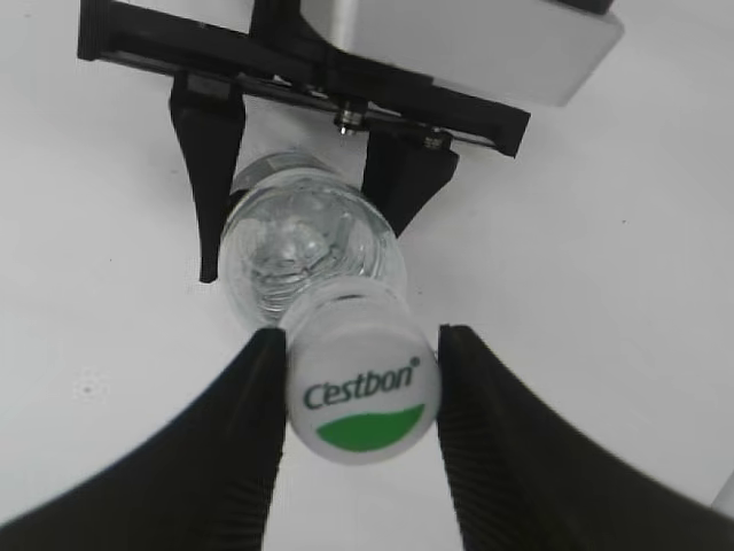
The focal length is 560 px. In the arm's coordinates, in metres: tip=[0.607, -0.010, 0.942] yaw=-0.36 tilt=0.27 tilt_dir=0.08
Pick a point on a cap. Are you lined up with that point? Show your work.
Cap: at (361, 397)
Going straight down, the gripper lands at: (364, 372)
Gap right in the picture ≈ -0.005 m
Gap up in the picture ≈ 0.004 m
Picture right, in the arm's axes = (cos(yaw), sin(yaw)) = (cos(-0.36), sin(-0.36)) = (0.936, -0.352)
Picture up, in the arm's axes = (-sin(yaw), cos(yaw)) = (0.352, 0.936)
Move = gap right · picture right + gap up · picture up = -0.005 · (0.936, -0.352) + 0.004 · (0.352, 0.936) = (-0.003, 0.006) m
Goal = tip + move = (0.607, -0.010) + (-0.003, 0.006) = (0.604, -0.004) m
Distance to move = √((-0.003)² + 0.006²) = 0.007 m
Lined up (within 0.02 m)? 0.007 < 0.02, so yes
